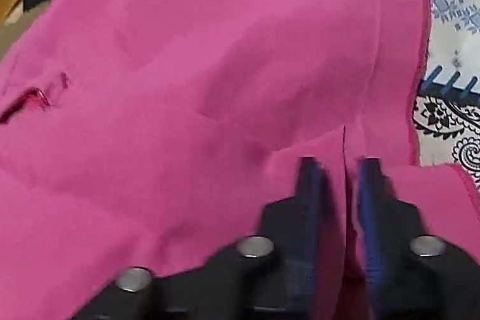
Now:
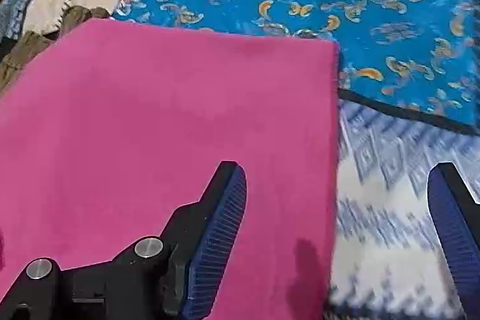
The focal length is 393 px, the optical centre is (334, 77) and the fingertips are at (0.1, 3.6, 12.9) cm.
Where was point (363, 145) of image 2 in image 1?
out of view
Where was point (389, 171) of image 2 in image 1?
out of view
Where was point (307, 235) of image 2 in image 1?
[406, 15]
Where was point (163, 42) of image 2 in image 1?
out of view
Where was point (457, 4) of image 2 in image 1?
out of view
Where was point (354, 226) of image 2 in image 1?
[449, 13]
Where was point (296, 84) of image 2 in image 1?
out of view
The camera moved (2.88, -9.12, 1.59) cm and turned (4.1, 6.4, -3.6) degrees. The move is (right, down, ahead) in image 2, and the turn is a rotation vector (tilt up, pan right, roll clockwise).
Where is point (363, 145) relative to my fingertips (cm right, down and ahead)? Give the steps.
Same point in image 1: out of view, so can't triangulate
Depth ≈ 20.8 cm
Right of the camera = (x − centre x) × depth / focal length = (363 − 334) × 20.8 / 393 = 1.5 cm
Down from the camera = (y − centre y) × depth / focal length = (145 − 77) × 20.8 / 393 = 3.6 cm
Offset = (right, down, depth) − fingertips = (1.5, 3.6, 20.8) − (0.1, 3.6, 12.9) = (1.4, 0.0, 7.9) cm
Between the fingers? no
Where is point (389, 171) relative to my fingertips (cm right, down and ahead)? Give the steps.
Same point in image 1: out of view, so can't triangulate
Depth ≈ 20.6 cm
Right of the camera ≈ 2.9 cm
Down from the camera ≈ 5.1 cm
Offset = (right, down, depth) − fingertips = (2.9, 5.1, 20.6) − (0.1, 3.6, 12.9) = (2.8, 1.5, 7.7) cm
Between the fingers? no
